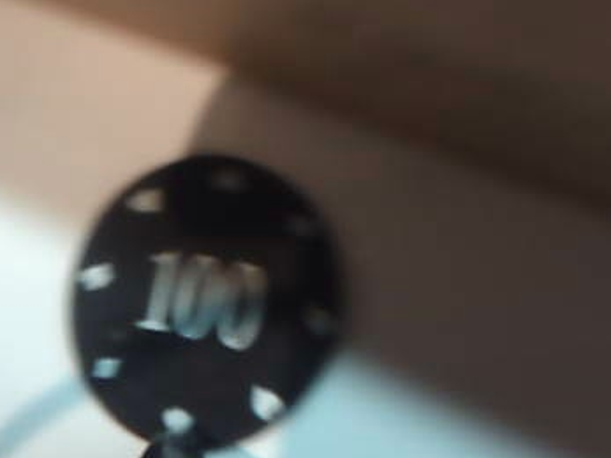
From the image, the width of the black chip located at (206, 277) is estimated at 3.4 cm.
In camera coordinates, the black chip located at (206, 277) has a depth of 10.0 cm.
